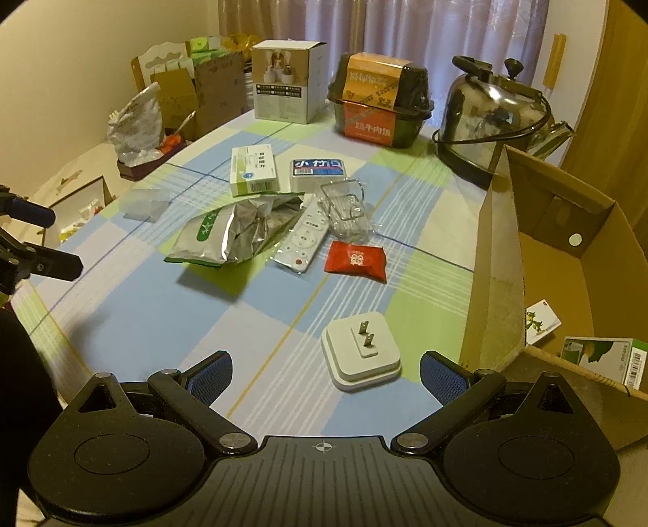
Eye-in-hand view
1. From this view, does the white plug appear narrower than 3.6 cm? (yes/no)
No.
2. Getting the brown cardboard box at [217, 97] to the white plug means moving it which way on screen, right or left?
Right.
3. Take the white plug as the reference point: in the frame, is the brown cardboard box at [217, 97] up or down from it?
Up.
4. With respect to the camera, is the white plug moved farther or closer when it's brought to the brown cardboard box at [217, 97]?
Farther.
